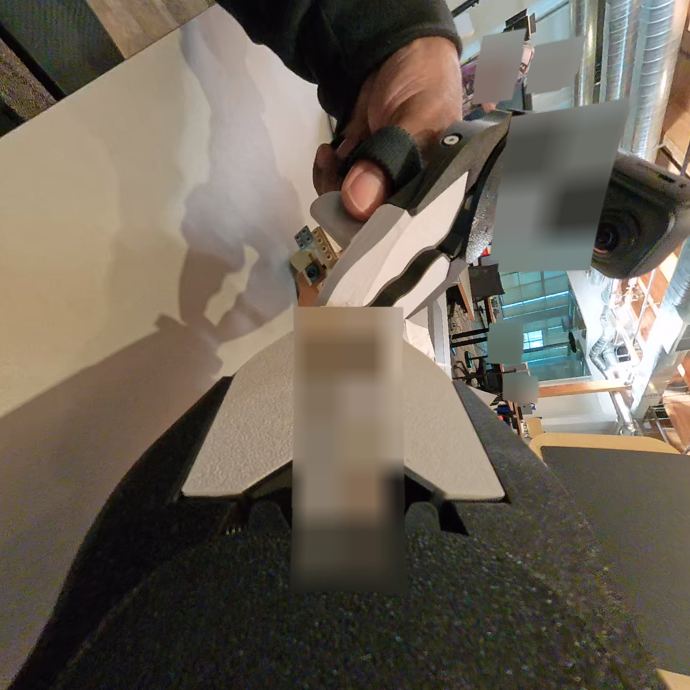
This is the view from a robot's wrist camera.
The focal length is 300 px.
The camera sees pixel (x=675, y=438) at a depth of 4892 millimeters.
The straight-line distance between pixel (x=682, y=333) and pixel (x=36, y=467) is 5183 millimeters.
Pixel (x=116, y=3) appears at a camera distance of 995 millimeters.
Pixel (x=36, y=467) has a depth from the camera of 112 millimeters.
